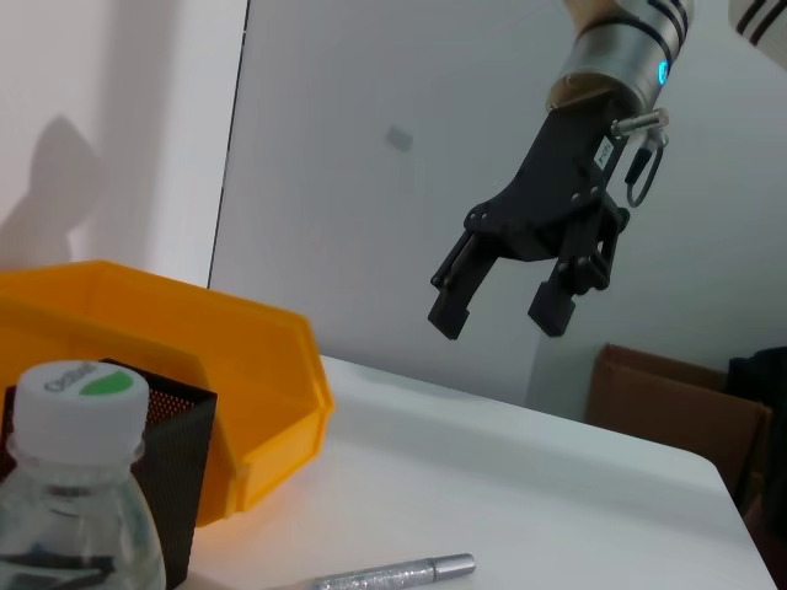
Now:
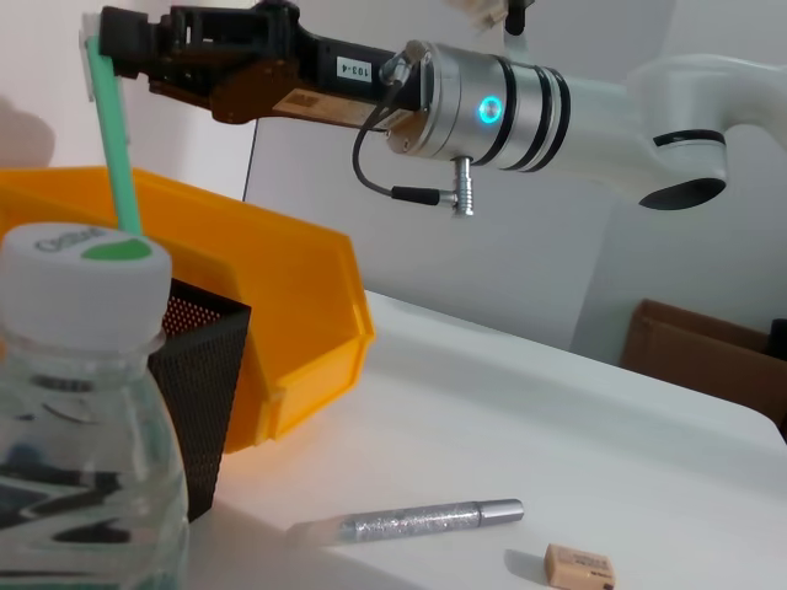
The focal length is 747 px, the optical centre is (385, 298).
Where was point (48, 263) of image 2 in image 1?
[55, 401]
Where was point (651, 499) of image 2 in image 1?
[594, 545]
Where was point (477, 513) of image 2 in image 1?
[432, 569]
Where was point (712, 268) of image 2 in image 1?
[668, 312]
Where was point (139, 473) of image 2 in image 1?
[126, 557]
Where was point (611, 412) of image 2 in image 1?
[560, 464]
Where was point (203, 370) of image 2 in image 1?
[175, 455]
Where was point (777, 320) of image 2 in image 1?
[734, 359]
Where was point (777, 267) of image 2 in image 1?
[729, 308]
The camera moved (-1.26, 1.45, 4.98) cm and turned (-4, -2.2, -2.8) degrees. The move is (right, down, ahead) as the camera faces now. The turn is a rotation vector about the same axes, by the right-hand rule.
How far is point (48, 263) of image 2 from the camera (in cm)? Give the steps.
In image 1: (55, 401)
Lens distortion: small
With the camera's turn undone = (55, 401) rotated by (4, 2.2, 2.8) degrees = (87, 332)
Parallax in y = 332 - 263 = 69 px
Pixels from centre = 332 - 298 = 34 px
Depth = (focal length · move down - pixels from centre · move ahead) / parallax = (747 · 1.45 - 34 · 4.98) / 69 = (1083.15 - 169.32) / 69 = 913.83 / 69 = 13.2 cm
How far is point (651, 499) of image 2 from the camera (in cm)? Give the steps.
In image 1: (594, 545)
Lens distortion: small
With the camera's turn undone = (594, 545) rotated by (4, 2.2, 2.8) degrees = (610, 501)
Parallax in x = 610 - 651 = -41 px
Pixels from centre = 610 - 385 = 225 px
Depth = (focal length · move right - pixels from centre · move ahead) / parallax = (747 · (-1.26) - 225 · 4.98) / (-41) = (-941.22 - 1120.5) / (-41) = -2061.72 / (-41) = 50.3 cm
